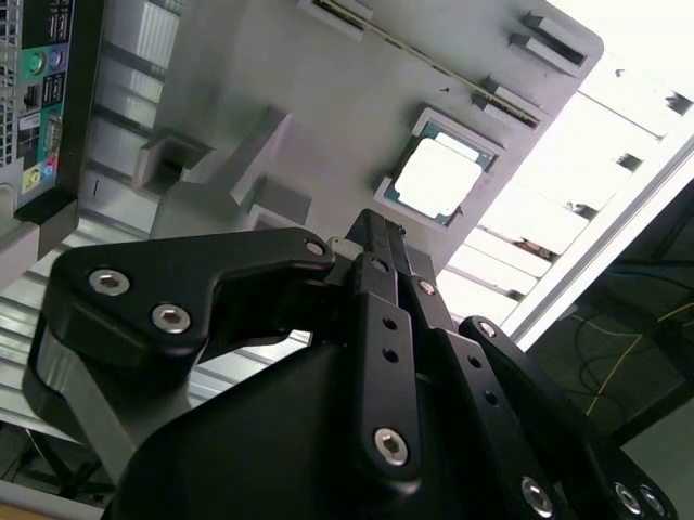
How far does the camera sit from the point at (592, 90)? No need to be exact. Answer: 10 inches
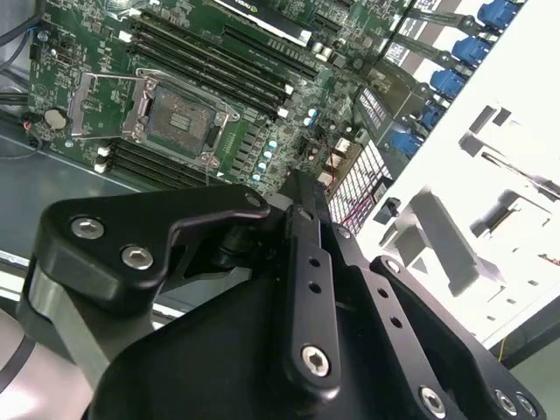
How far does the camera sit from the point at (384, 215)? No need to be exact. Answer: 8 inches
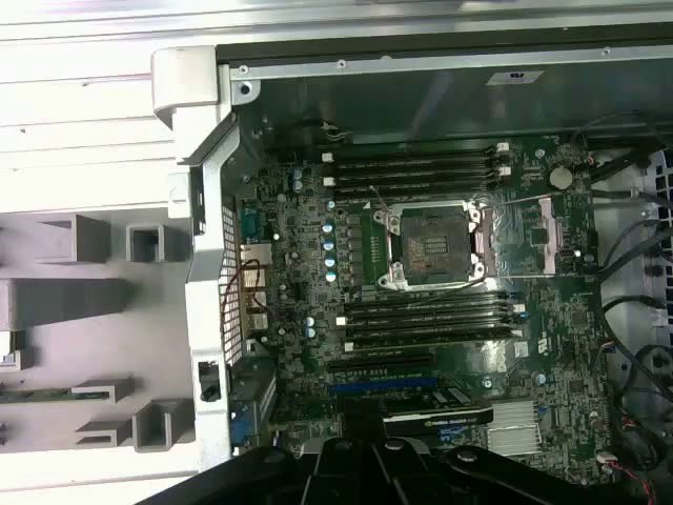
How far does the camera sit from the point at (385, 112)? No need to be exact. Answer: 11 inches
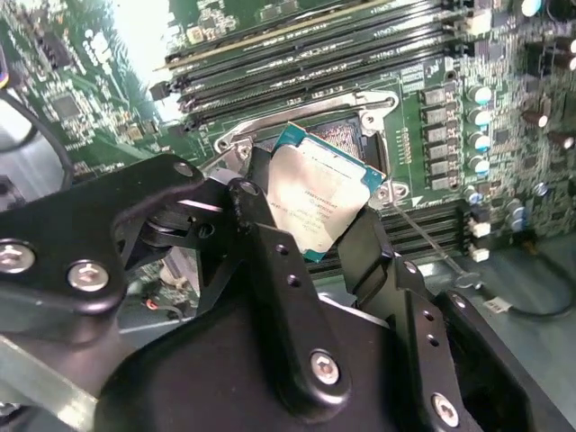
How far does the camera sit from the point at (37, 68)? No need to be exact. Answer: 7 inches
